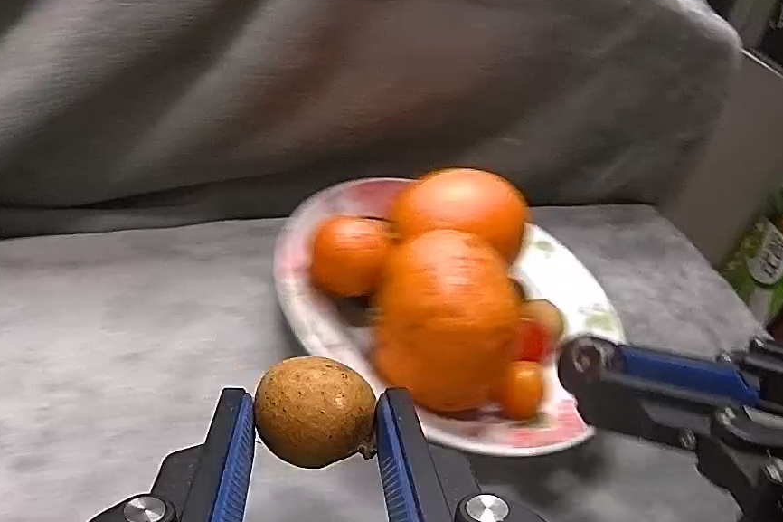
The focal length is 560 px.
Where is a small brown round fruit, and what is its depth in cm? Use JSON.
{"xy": [314, 405], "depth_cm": 11.6}
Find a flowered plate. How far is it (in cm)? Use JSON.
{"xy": [334, 328], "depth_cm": 23.6}
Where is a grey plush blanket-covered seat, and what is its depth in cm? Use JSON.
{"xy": [117, 34], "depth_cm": 20.9}
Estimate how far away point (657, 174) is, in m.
0.433
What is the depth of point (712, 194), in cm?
53.9
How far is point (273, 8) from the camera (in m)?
0.231
